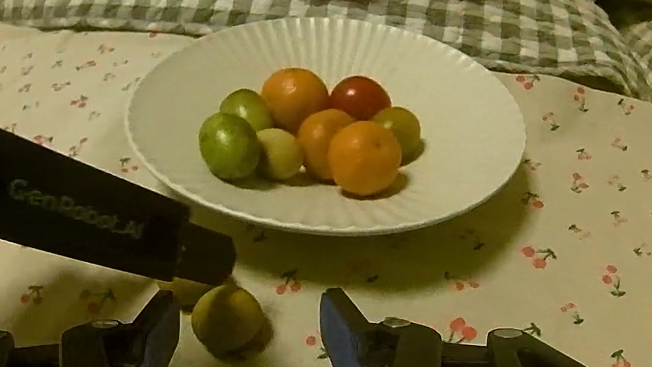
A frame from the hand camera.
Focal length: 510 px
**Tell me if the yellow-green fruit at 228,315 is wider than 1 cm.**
yep

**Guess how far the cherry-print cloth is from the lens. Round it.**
Roughly 22 cm.

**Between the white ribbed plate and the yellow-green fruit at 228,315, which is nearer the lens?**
The yellow-green fruit is the nearer one.

